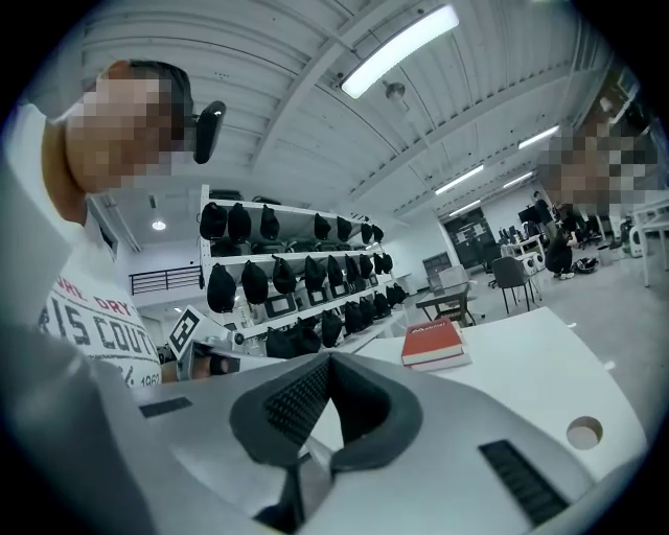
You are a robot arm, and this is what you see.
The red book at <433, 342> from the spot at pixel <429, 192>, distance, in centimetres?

About 438.2 centimetres.

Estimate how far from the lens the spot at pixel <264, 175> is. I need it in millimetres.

About 1860 millimetres from the camera.

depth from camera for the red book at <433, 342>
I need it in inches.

Looks like 15.6 inches.

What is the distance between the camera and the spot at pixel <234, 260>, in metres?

The spot at pixel <234, 260> sits about 0.805 metres away.

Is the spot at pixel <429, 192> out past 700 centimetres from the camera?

no

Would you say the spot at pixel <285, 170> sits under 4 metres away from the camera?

yes

